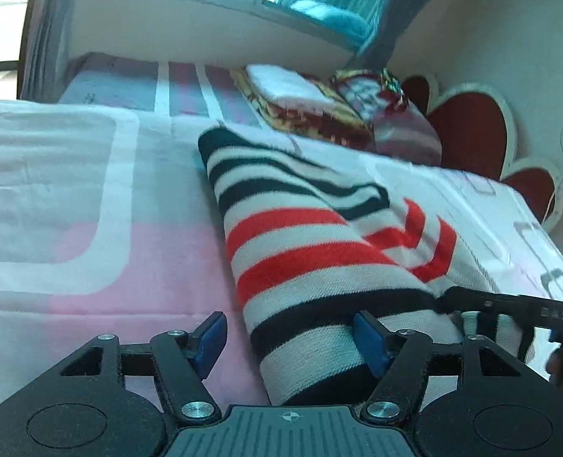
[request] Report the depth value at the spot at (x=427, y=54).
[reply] 72.0 in.
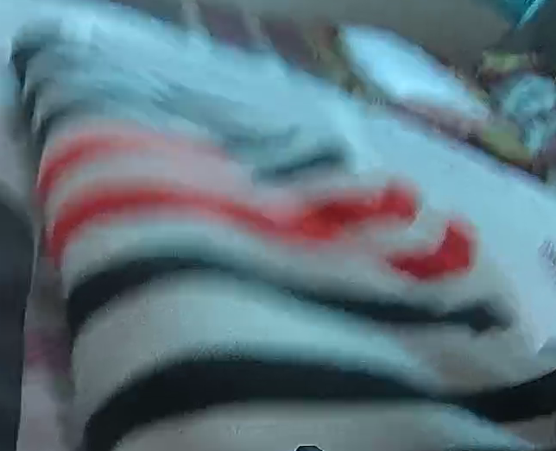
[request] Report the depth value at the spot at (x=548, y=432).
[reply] 9.2 in.
